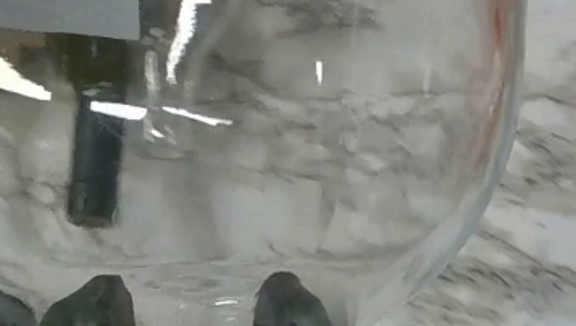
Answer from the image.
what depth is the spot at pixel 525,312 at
34.3 centimeters
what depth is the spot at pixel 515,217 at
35.4 centimeters
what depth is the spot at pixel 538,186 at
35.4 centimeters
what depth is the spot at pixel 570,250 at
34.3 centimeters
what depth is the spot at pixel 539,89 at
36.4 centimeters
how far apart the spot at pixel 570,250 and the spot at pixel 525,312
3.6 centimeters
